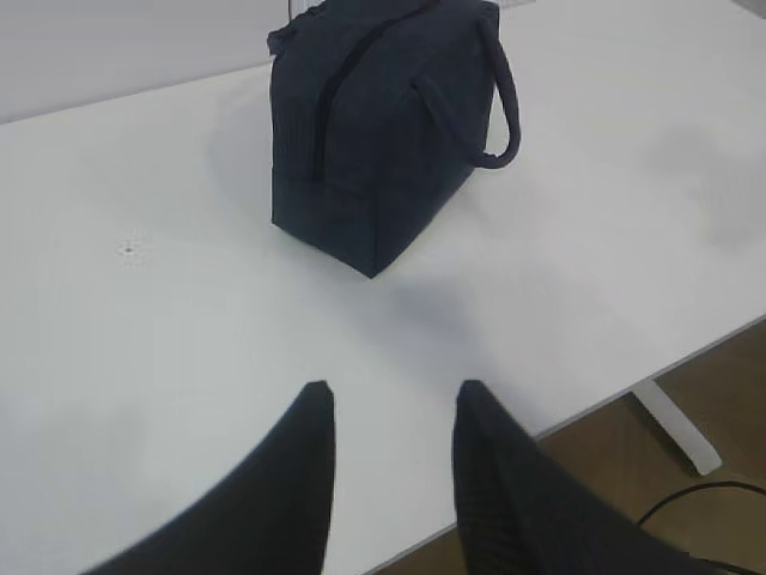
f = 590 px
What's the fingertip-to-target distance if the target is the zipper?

It measures 0.386 m.

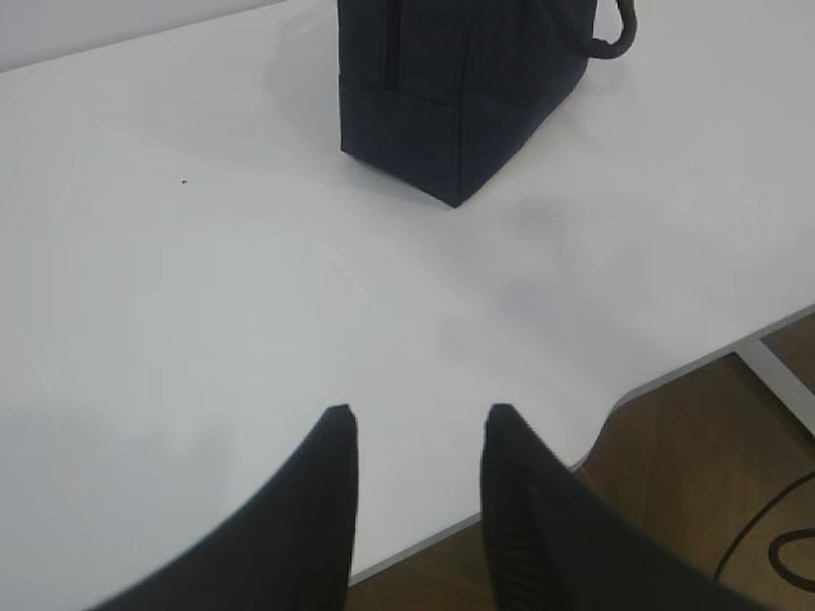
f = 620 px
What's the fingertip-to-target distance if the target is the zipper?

It measures 0.372 m.

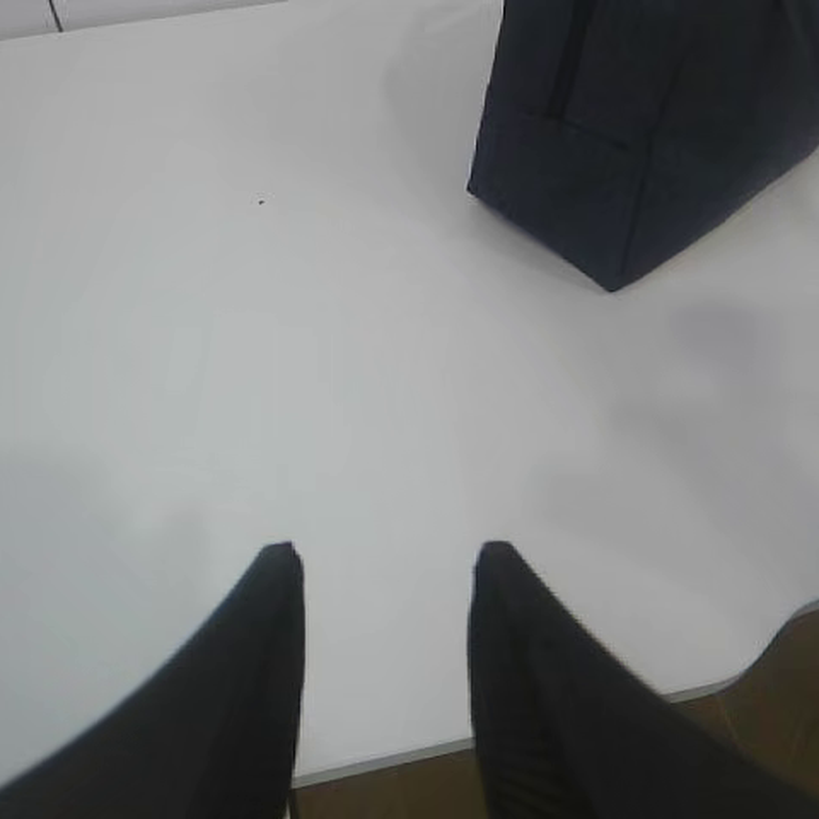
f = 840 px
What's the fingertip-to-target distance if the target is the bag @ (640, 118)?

It measures 0.366 m.

